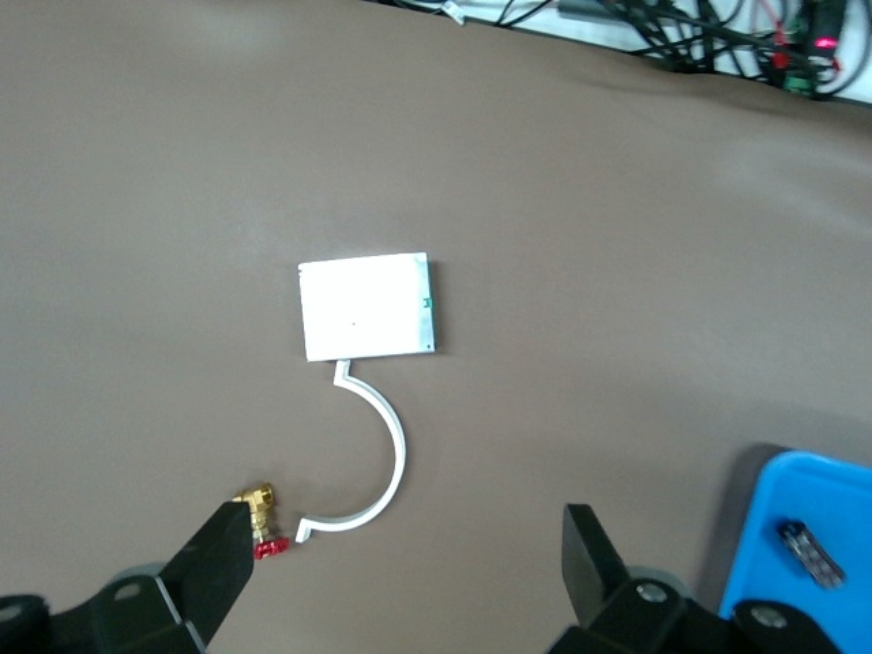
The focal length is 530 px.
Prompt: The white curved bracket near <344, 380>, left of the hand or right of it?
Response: left

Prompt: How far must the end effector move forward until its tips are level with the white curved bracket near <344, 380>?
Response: 0.376 meters

